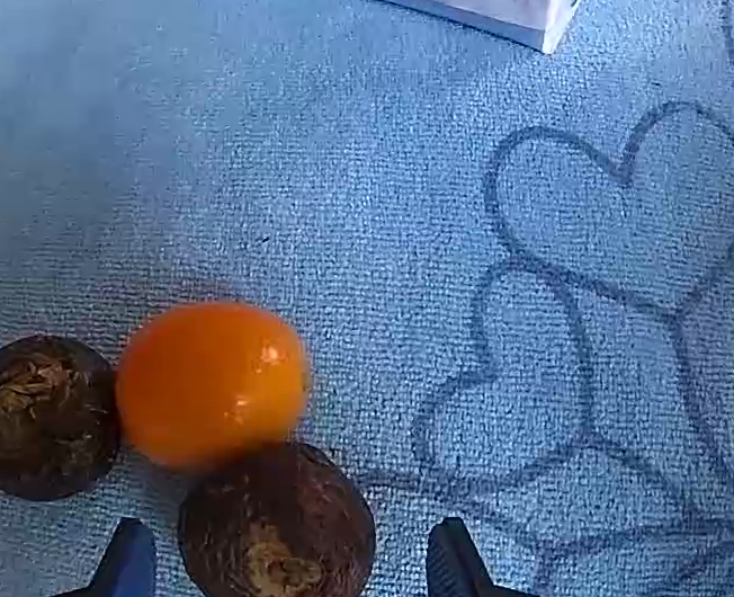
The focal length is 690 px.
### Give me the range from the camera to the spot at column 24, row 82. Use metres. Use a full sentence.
From the lens, the spot at column 24, row 82 is about 0.200 metres away.

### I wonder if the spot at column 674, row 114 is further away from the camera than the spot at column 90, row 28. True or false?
false

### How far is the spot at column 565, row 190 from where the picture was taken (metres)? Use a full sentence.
The camera sees the spot at column 565, row 190 at a depth of 0.169 metres.

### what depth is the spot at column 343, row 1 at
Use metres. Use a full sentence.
Along the camera's viewing axis, the spot at column 343, row 1 is 0.199 metres out.

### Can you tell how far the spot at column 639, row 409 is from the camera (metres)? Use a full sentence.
Relative to the camera, the spot at column 639, row 409 sits at a depth of 0.148 metres.

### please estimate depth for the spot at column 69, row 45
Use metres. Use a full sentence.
The spot at column 69, row 45 lies at roughly 0.204 metres from the camera.

